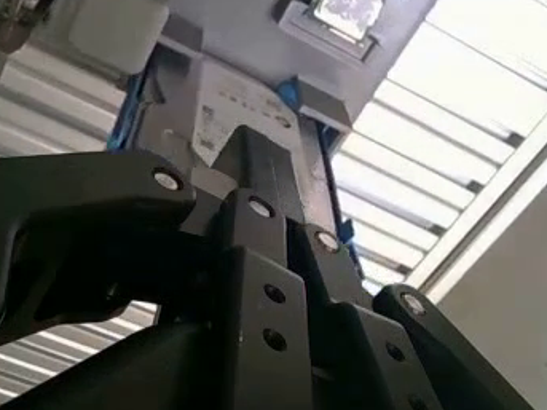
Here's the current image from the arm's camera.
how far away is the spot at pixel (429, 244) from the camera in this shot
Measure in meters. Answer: 0.45 meters.
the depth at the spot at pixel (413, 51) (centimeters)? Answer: 37 centimeters.
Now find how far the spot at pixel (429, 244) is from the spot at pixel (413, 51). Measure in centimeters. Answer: 15 centimeters.
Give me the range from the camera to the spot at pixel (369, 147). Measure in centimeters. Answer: 40 centimeters.
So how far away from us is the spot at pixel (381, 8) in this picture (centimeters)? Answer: 34 centimeters.
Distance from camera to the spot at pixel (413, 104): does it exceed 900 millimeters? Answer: No.
